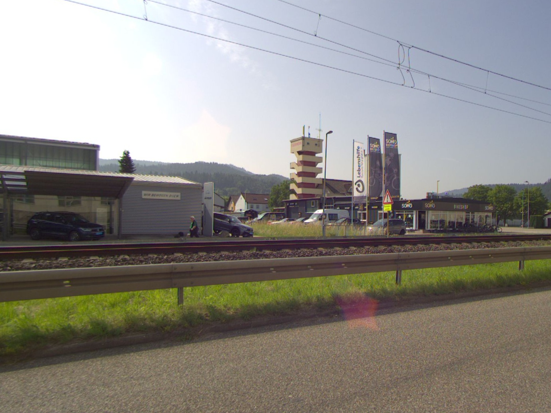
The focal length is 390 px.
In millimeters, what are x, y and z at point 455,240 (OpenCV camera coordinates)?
(7280, 1303, 15463)

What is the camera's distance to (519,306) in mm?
6185

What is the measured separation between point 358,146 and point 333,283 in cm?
3384

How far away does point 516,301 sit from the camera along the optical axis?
656 centimetres

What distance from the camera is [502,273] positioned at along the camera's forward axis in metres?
8.04

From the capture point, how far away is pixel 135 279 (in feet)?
16.2

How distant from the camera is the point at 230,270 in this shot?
18.4 feet

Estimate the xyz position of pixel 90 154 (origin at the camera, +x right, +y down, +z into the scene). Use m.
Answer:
(-17.73, -4.79, 39.03)

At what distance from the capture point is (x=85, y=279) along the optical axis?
15.6 ft

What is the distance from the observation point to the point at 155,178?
96.3 feet

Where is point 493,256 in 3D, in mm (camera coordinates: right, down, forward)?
(4773, 1045, 8343)

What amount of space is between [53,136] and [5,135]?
6435 mm

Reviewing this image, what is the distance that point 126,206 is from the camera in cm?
2849

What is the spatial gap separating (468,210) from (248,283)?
175 ft

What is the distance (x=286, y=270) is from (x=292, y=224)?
39011 millimetres

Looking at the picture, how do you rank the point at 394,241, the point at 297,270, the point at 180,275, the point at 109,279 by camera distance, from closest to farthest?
the point at 109,279, the point at 180,275, the point at 297,270, the point at 394,241

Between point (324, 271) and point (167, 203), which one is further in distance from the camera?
point (167, 203)

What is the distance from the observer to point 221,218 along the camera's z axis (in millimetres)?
31690

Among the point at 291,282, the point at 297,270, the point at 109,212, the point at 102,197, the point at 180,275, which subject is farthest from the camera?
the point at 102,197

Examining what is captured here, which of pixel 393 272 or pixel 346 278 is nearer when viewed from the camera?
pixel 346 278

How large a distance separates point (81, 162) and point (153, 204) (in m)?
13.9

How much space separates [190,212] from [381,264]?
997 inches

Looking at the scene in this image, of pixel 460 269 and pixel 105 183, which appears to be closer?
pixel 460 269
